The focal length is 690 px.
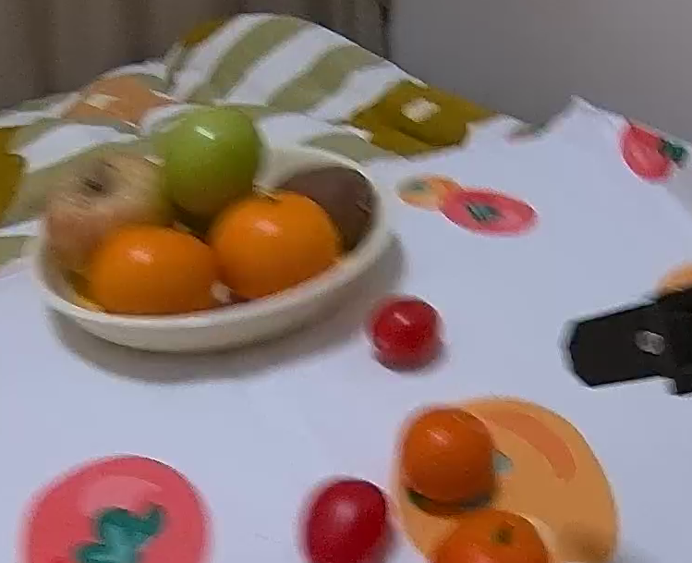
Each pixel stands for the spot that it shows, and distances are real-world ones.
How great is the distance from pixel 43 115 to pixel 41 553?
1.139 metres

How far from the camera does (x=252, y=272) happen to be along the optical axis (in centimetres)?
32.1

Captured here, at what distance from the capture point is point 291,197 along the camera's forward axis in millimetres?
340

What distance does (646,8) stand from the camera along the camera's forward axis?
92.3cm

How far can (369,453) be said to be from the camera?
0.272 meters

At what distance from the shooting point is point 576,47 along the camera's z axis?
1082 millimetres

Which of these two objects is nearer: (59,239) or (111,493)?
(111,493)

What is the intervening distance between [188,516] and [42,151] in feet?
2.603

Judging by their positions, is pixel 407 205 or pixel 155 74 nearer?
pixel 407 205

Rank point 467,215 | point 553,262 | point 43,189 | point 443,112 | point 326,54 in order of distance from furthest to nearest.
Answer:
point 326,54 → point 443,112 → point 43,189 → point 467,215 → point 553,262

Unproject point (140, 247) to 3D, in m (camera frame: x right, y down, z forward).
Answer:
(-0.092, -0.018, 0.304)

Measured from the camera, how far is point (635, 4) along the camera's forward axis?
3.077 feet

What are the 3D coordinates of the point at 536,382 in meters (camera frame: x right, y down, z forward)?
(0.087, 0.044, 0.304)

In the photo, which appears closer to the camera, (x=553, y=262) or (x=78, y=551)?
(x=78, y=551)

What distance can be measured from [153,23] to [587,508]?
4.581 feet

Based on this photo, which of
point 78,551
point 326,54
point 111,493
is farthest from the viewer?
point 326,54

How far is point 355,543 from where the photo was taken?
21.4cm

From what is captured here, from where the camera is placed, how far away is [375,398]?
11.70 inches

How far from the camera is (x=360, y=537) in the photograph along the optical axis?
21.5 centimetres

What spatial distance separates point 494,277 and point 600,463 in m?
0.137

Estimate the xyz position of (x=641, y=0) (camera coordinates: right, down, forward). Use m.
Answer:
(0.439, -0.448, 0.924)

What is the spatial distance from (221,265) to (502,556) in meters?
0.192

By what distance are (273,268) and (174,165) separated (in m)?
0.073
